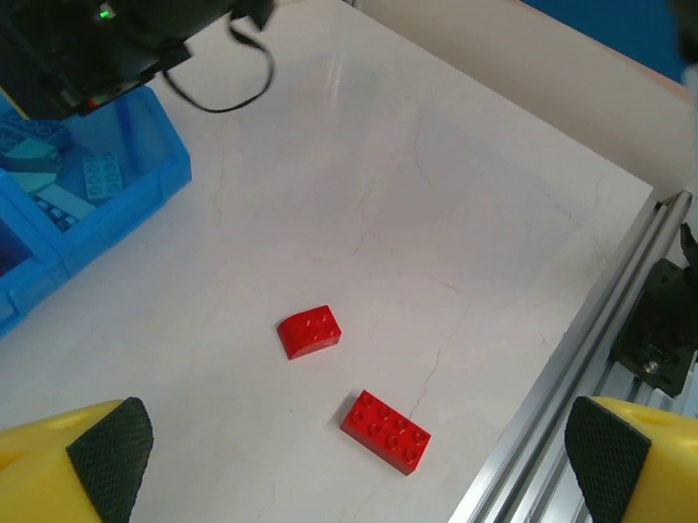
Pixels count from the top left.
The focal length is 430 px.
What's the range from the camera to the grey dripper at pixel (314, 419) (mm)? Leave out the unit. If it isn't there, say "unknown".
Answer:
unknown
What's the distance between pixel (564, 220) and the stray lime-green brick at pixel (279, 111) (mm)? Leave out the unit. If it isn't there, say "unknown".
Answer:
unknown
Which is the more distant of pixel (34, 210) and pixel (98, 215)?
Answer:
pixel (98, 215)
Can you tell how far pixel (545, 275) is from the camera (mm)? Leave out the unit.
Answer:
497
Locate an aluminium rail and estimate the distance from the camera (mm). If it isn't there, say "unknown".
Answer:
(611, 327), 469 mm
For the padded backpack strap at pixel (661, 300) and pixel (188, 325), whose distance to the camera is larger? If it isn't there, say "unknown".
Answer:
unknown
